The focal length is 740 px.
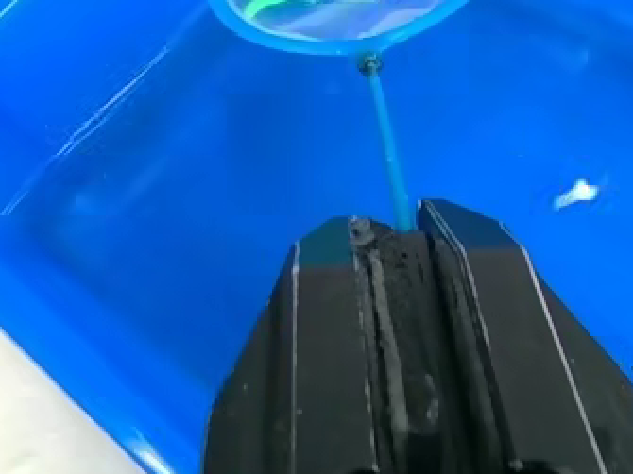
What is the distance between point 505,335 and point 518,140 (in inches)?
6.66

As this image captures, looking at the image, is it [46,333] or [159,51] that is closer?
[46,333]

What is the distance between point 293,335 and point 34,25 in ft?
0.686

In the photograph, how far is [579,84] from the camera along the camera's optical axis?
22.5 centimetres

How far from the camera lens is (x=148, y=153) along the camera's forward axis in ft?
0.848

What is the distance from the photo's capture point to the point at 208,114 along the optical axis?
25.9cm

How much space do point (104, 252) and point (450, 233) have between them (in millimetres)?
190

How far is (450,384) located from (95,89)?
0.229 m

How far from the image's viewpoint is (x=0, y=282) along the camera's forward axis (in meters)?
0.191

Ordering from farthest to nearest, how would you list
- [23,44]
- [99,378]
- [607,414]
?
[23,44] → [99,378] → [607,414]

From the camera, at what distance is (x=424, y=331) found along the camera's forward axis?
7.0 cm

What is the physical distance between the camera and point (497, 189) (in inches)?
8.57

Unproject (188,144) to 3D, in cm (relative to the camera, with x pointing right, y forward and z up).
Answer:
(-4.4, 25.5, 3.2)

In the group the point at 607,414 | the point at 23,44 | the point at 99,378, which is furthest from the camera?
the point at 23,44

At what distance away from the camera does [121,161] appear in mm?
260

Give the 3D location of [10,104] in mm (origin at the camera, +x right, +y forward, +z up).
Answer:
(-101, 245, 44)

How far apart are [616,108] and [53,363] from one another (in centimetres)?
17.1

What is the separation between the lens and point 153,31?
0.271 metres

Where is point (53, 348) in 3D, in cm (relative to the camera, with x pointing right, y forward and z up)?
(-6.1, 17.7, -2.6)

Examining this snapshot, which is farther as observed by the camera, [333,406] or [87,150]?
[87,150]

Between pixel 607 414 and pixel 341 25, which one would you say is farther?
pixel 341 25

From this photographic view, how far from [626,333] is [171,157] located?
0.154m

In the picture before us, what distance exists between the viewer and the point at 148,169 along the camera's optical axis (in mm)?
256
